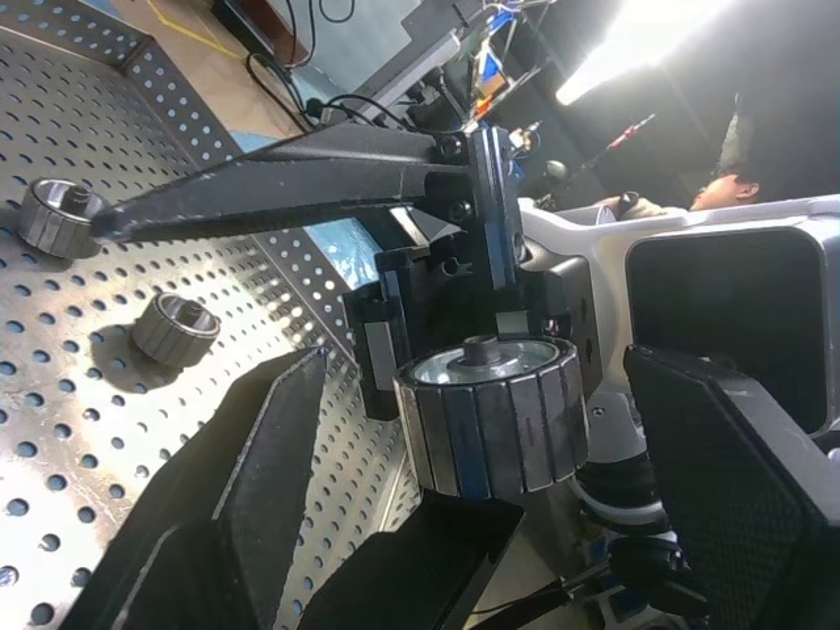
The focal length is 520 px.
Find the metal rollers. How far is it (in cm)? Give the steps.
Position in the image: (175, 328)
Edge pixels: (145, 309), (204, 353)
Apparent size = sqrt((204 - 145)^2 + (353 - 309)^2) = 74 px
Physical size ≈ 3.3 cm
Distance from the camera = focal length * physical size / apparent size = 520 * 3.3 / 74 = 23.2 cm
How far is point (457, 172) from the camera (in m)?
0.115
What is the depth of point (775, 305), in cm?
10.4
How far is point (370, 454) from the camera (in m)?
0.352
